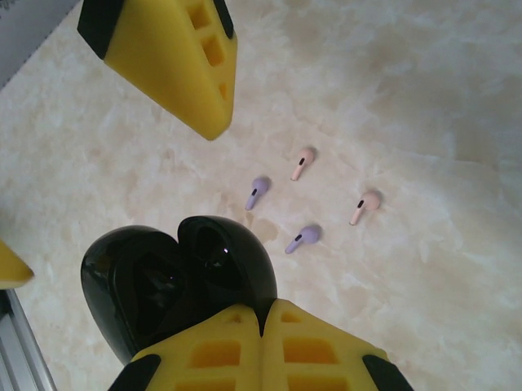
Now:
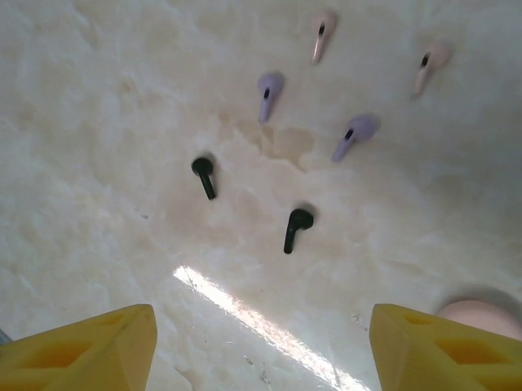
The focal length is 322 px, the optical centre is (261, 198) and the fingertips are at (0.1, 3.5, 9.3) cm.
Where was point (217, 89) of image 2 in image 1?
[226, 176]
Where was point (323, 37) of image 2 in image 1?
[302, 166]
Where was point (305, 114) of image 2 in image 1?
[277, 213]
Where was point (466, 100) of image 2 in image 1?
[384, 238]
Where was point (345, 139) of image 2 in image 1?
[295, 240]
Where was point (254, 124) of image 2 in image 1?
[242, 208]
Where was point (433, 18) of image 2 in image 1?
[378, 175]
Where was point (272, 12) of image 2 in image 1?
[277, 137]
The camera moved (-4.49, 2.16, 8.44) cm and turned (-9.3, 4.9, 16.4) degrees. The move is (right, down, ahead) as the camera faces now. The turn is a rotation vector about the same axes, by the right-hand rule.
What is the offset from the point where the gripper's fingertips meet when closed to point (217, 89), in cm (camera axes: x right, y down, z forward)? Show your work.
Same point in image 1: (226, 176)
Lens distortion: small
With the camera's turn undone = (226, 176) rotated by (9.3, -4.9, -16.4) degrees = (184, 138)
Shift in y = 138 − 89 = 49 px
Pixels from centre = 138 − 198 = -60 px
Depth = (focal length × move down − pixels from centre × move ahead) / shift = (322 × 2.16 − (-60) × 8.44) / 49 = (695.52 − (-506.4)) / 49 = 1201.92 / 49 = 24.5 cm
Right of the camera = (x − centre x) × depth / focal length = (217 − 261) × 24.5 / 322 = -3.3 cm
Down from the camera = (y − centre y) × depth / focal length = (89 − 198) × 24.5 / 322 = -8.3 cm
Offset = (right, down, depth) − fingertips = (-3.3, -8.3, 24.5) − (0.1, 3.5, 9.3) = (-3.4, -11.8, 15.2) cm
Between the fingers? no
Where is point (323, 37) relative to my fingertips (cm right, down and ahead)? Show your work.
Same point in image 1: (302, 166)
Lens distortion: small
With the camera's turn undone = (302, 166) rotated by (9.3, -4.9, -16.4) degrees = (257, 106)
Shift in y = 106 − 37 = 69 px
Pixels from centre = 106 − 198 = -92 px
Depth = (focal length × move down − pixels from centre × move ahead) / shift = (322 × 2.16 − (-92) × 8.44) / 69 = (695.52 − (-776.48)) / 69 = 1472 / 69 = 21.3 cm
Right of the camera ≈ 4.2 cm
Down from the camera ≈ -10.8 cm
Offset = (right, down, depth) − fingertips = (4.2, -10.8, 21.3) − (0.1, 3.5, 9.3) = (4.1, -14.3, 12.0) cm
Between the fingers? no
